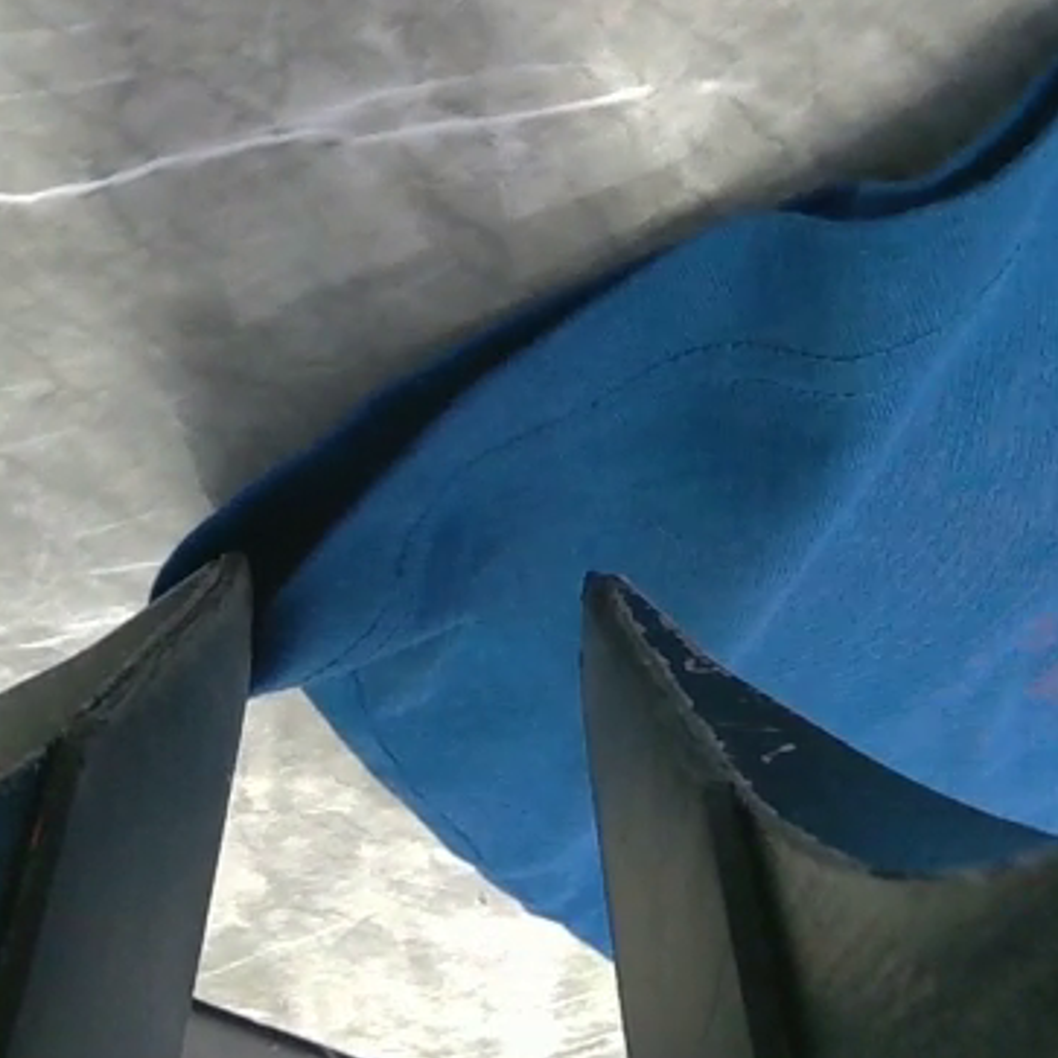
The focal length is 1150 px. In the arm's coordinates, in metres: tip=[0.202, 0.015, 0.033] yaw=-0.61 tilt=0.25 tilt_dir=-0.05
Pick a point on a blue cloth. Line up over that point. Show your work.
Blue cloth: pixel (998, 456)
Going straight down, the gripper lands at: (387, 473)
Error right in the image ≈ 0.104 m
Error up in the image ≈ -0.016 m
Image right, in the arm's axes = (cos(yaw), sin(yaw)) = (cos(-0.61), sin(-0.61)) = (0.820, -0.573)
Image up, in the arm's axes = (-sin(yaw), cos(yaw)) = (0.573, 0.820)
Move = error right × image right + error up × image up = 0.104 × (0.820, -0.573) + (-0.016) × (0.573, 0.820) = (0.076, -0.073) m
New position = tip + move = (0.202, 0.015) + (0.076, -0.073) = (0.278, -0.058) m
Distance to move = √(0.076² + (-0.073)²) = 0.105 m
Lined up already (within 0.02 m)? 0.105 ≥ 0.02, so no
